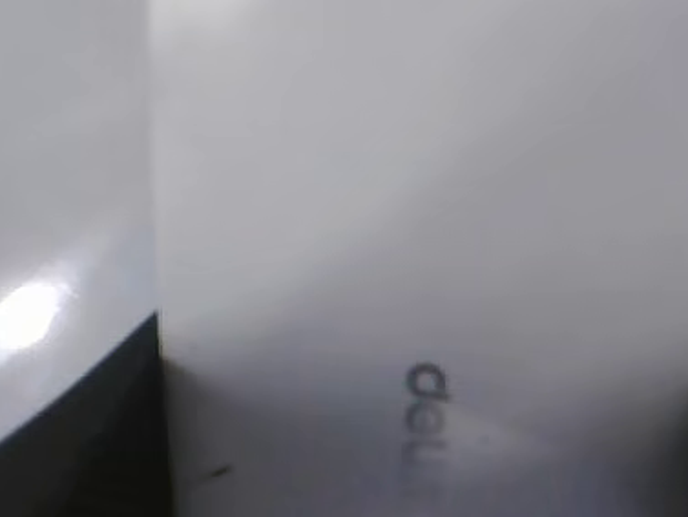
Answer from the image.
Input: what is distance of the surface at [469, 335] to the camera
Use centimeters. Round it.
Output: about 10 centimeters
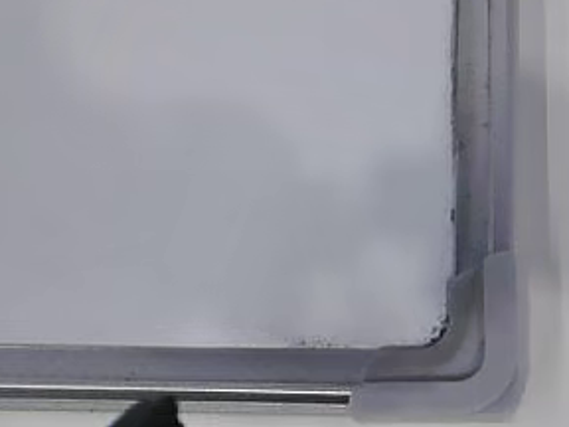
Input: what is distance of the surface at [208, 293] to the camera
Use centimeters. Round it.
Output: about 30 centimeters
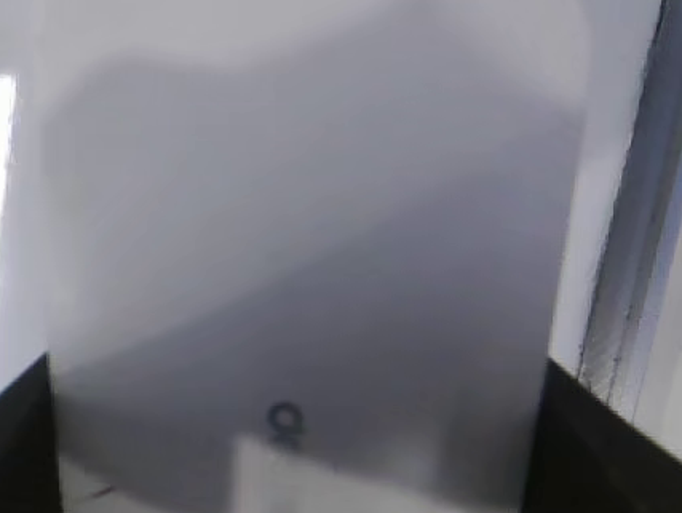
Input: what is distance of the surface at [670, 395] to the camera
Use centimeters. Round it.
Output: about 26 centimeters
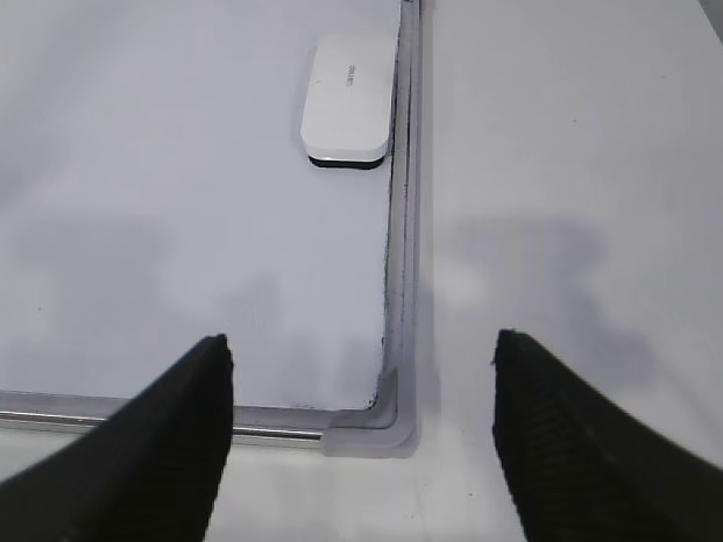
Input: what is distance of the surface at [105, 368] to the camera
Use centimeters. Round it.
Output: about 32 centimeters
